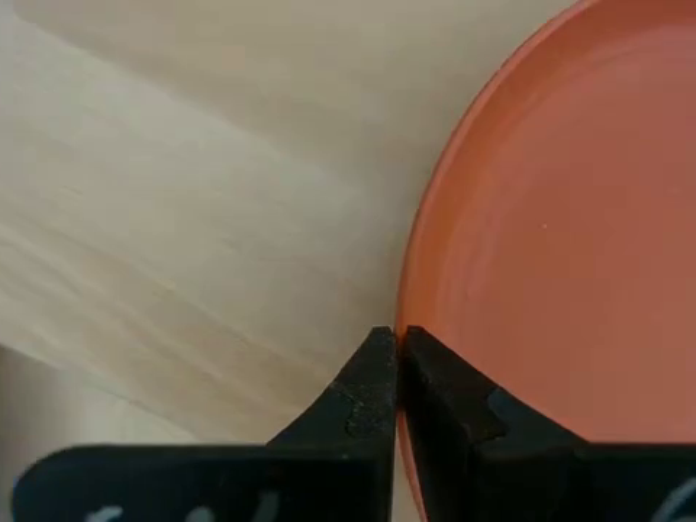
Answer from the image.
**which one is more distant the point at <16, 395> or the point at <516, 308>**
point at <16, 395>

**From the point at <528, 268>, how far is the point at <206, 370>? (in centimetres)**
9.6

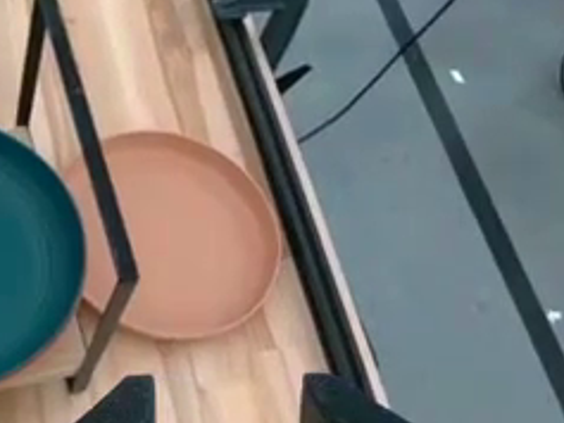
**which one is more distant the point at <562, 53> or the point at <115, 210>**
point at <562, 53>

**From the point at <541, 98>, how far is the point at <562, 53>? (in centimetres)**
24.6

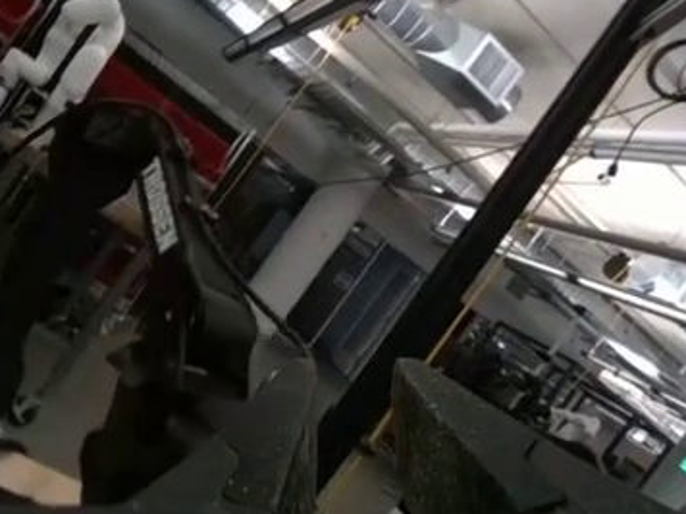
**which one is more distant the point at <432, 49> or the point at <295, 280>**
point at <295, 280>

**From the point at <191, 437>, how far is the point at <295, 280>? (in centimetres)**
486.0

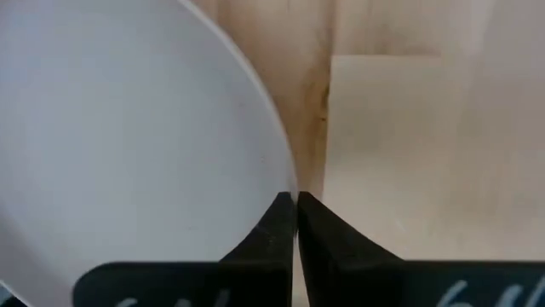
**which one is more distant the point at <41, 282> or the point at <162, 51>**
point at <41, 282>

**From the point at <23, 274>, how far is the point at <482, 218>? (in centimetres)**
24.1

